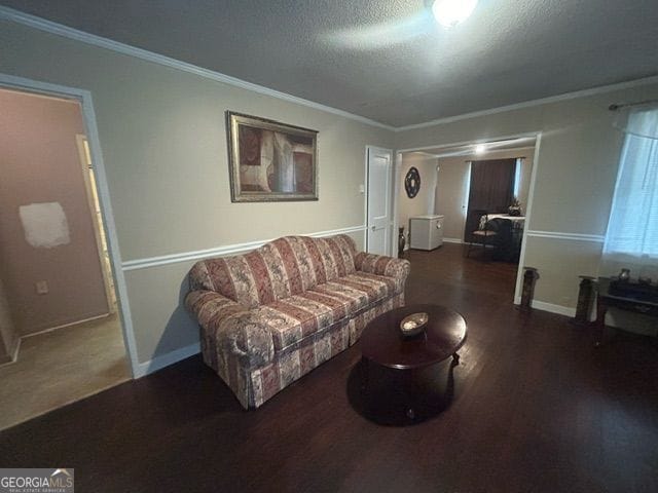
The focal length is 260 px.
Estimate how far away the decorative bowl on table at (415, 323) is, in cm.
181.6
